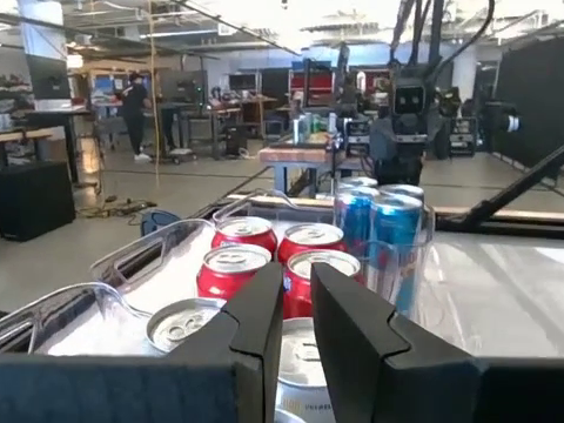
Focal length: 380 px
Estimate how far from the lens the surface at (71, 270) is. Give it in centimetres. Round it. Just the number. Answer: 260
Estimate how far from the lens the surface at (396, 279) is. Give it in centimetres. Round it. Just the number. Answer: 41
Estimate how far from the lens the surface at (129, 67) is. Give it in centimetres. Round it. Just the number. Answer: 499
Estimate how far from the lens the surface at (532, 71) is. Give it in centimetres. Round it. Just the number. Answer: 425
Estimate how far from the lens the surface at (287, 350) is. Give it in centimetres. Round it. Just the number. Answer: 18
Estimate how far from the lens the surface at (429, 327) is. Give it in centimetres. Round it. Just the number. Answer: 43
